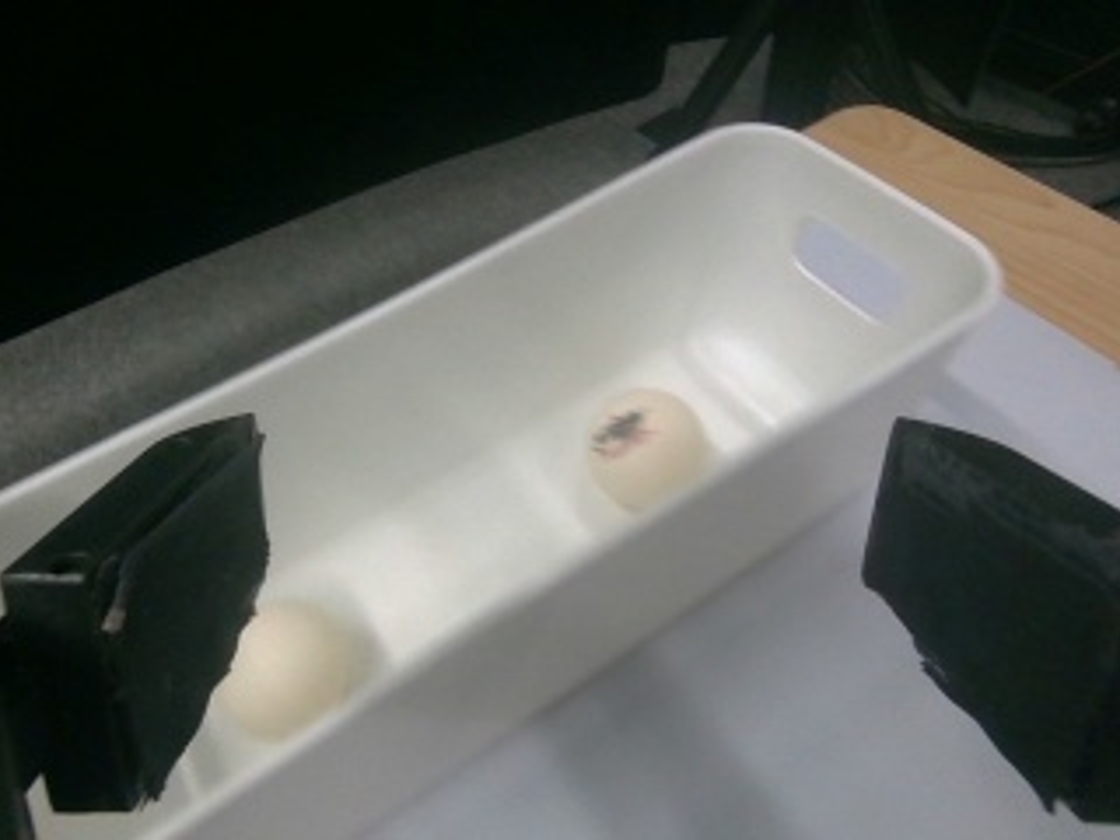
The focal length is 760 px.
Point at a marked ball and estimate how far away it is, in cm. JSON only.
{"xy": [645, 449], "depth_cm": 24.1}
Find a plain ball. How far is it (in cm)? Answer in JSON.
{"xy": [288, 670], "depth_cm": 21.7}
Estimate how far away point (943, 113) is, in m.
1.258
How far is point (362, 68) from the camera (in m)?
1.075
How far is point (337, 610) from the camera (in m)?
0.263
